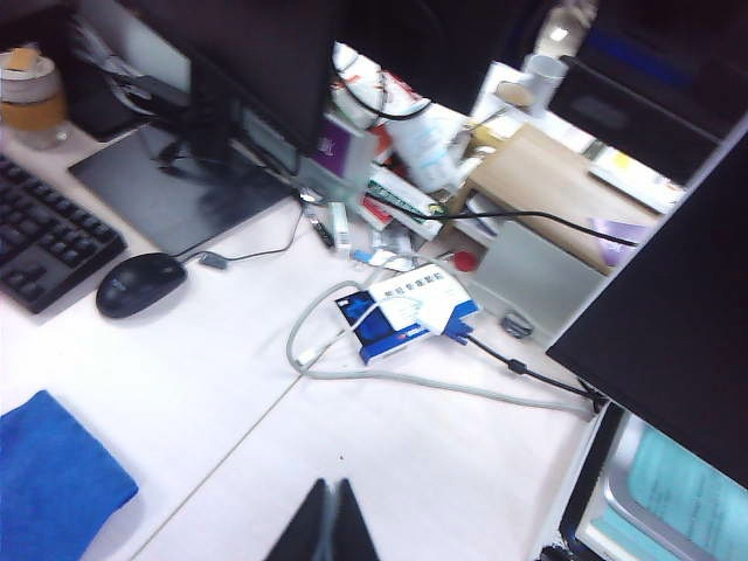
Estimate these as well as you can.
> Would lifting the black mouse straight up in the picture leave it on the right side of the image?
No
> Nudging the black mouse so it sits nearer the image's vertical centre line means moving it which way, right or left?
Right
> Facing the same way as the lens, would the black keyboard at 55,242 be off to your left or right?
Left
